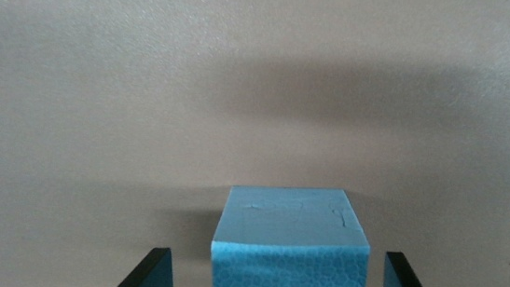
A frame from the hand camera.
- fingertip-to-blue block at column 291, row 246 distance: 46 mm
